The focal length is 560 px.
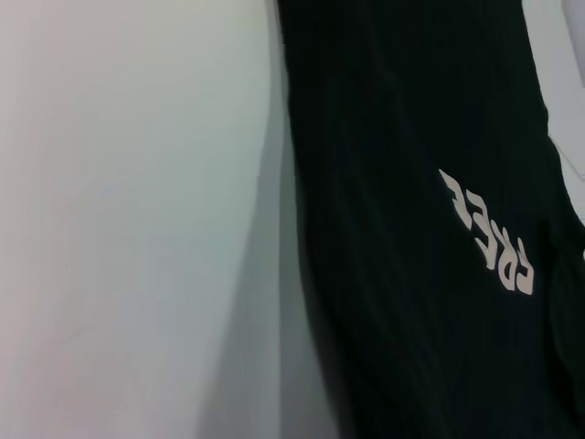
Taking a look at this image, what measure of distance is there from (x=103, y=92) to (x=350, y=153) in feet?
0.383

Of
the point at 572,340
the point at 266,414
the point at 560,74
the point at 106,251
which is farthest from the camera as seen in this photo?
the point at 560,74

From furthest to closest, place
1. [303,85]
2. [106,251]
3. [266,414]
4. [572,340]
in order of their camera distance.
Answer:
[572,340] → [303,85] → [266,414] → [106,251]

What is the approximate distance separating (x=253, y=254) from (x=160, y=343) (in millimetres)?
52

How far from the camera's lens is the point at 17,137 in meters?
0.140

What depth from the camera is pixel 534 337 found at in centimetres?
41.1

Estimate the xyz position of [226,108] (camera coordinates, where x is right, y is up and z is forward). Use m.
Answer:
(-0.022, 0.043, 0.208)

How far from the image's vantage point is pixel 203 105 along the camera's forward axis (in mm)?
198

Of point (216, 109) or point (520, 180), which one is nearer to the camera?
point (216, 109)

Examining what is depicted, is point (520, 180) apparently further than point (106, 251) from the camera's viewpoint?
Yes

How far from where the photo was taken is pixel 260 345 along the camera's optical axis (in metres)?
0.187

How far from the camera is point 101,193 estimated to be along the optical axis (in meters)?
0.155

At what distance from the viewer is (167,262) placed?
166mm

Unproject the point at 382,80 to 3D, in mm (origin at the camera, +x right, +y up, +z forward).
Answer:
(48, 70, 276)

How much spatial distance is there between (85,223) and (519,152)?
0.466m

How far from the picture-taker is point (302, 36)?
254 millimetres

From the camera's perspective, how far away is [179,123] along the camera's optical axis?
18.7 cm

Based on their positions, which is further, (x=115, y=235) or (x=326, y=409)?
(x=326, y=409)

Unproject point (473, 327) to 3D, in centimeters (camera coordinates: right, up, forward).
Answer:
(10.8, -6.1, 32.4)

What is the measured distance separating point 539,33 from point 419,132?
0.591 m

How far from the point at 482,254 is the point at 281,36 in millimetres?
200

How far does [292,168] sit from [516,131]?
0.378m

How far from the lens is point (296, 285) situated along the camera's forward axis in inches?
8.34
